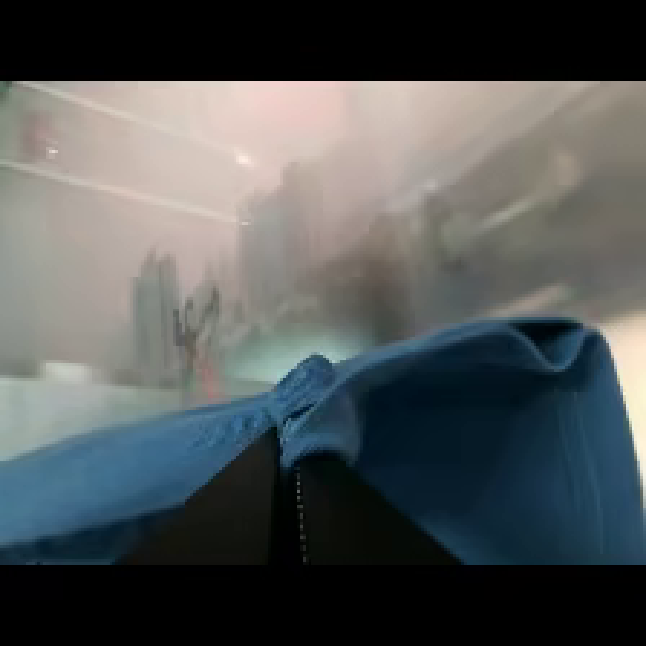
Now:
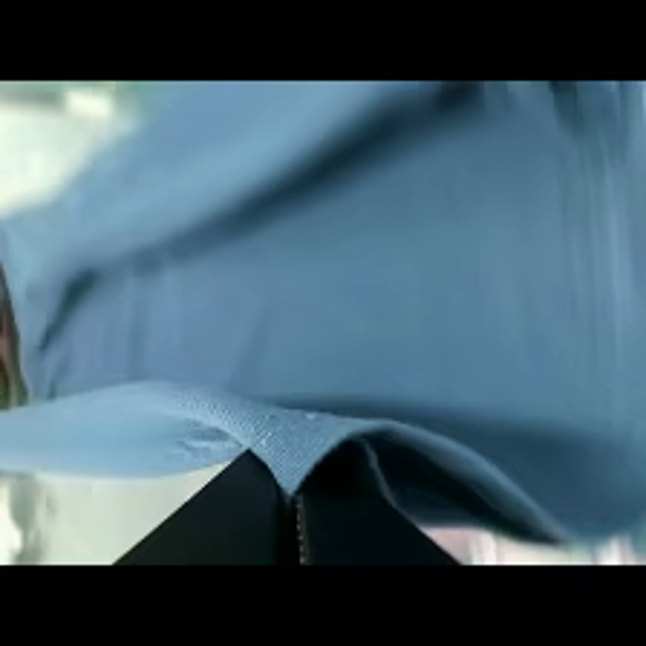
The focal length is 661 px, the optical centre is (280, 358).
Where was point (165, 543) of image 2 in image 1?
on the gripper
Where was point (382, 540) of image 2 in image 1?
on the gripper
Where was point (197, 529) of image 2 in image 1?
on the gripper
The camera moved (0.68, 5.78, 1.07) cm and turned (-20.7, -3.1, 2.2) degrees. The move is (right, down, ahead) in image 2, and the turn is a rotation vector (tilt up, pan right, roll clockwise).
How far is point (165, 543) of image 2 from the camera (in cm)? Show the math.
Same point in image 1: it moves with the camera, so can't triangulate
Estimated depth: about 13.2 cm
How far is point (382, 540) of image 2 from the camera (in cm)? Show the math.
Same point in image 1: it moves with the camera, so can't triangulate
Estimated depth: about 13.2 cm
